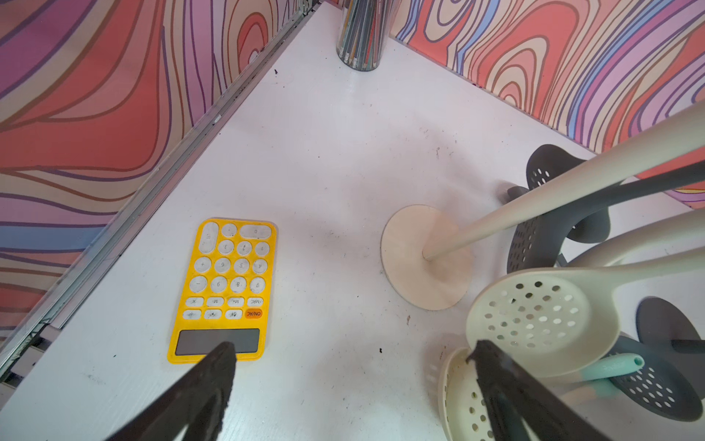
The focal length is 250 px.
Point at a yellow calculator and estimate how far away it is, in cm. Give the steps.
Pixel: (225, 290)
Edge pixels: (183, 288), (270, 298)
Apparent span = sqrt((270 - 183)^2 + (298 - 288)^2) = 88 px
Actual span: about 8.7 cm
Distance from the camera = focal length * actual span / apparent span = 250 * 8.7 / 88 = 24.7 cm
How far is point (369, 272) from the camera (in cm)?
31.8
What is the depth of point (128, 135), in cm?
27.8
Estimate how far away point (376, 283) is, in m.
0.316
